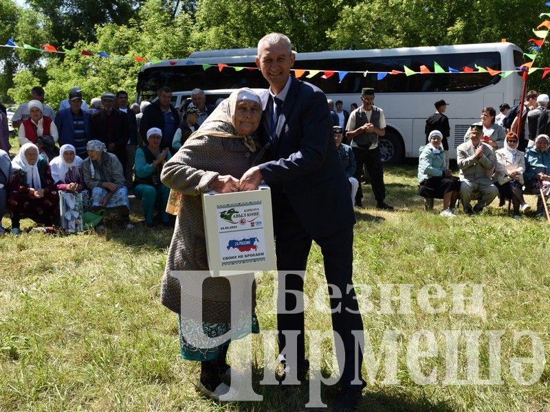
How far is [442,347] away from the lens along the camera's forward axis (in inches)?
149

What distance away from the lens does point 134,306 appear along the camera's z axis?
15.1 ft

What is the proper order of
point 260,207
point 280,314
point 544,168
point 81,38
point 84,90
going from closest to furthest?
point 260,207, point 280,314, point 544,168, point 84,90, point 81,38

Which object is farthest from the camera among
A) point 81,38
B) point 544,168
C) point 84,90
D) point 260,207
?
point 81,38

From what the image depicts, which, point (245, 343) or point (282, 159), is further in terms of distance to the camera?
point (245, 343)

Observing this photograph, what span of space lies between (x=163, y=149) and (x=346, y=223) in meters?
5.95

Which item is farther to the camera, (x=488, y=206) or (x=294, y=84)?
(x=488, y=206)

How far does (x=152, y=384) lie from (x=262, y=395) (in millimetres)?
685

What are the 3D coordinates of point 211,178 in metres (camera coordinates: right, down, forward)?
(-0.33, -0.14, 2.93)

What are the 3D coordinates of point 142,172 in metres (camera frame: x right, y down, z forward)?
(-1.86, -0.47, 8.06)

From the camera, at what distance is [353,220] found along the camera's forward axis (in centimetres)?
319

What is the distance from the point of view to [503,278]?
199 inches

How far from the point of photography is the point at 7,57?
41.7m

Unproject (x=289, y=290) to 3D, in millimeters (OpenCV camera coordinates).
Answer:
(88, 502, 3364)

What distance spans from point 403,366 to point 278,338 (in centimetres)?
82

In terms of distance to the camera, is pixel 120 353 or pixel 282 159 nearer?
pixel 282 159

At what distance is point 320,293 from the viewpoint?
16.1ft

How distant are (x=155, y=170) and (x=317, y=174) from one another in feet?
17.6

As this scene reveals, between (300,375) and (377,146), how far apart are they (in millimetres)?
6499

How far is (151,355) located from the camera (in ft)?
12.3

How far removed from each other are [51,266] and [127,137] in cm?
437

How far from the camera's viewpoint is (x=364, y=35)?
59.7ft

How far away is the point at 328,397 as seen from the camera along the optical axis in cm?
332
